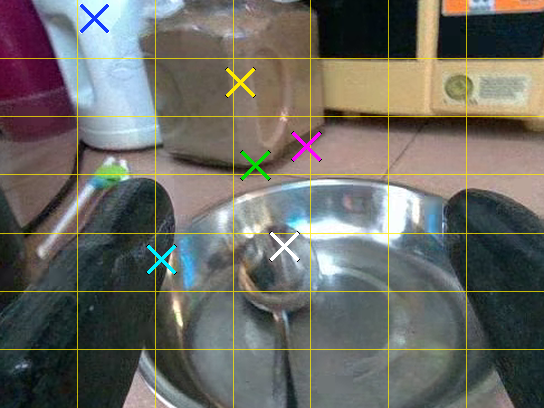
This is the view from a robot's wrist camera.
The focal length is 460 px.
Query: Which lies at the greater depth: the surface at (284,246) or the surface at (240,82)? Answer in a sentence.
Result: From the camera's viewpoint, the farther of the surface at (284,246) and the surface at (240,82) is the surface at (240,82).
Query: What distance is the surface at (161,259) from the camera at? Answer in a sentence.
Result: The surface at (161,259) appears at a camera distance of 0.094 meters.
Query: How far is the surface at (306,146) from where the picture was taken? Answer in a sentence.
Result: Relative to the camera, the surface at (306,146) sits at a depth of 0.383 meters.
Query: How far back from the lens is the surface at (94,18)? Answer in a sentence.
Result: The surface at (94,18) is at a depth of 0.365 meters.
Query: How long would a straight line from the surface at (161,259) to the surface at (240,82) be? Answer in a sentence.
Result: The surface at (161,259) and the surface at (240,82) are 0.240 meters apart.
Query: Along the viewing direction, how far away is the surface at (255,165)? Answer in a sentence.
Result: The surface at (255,165) is at a depth of 0.351 meters.
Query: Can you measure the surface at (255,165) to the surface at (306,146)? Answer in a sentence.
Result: The surface at (306,146) lies at a distance from the surface at (255,165) of about 0.057 meters.
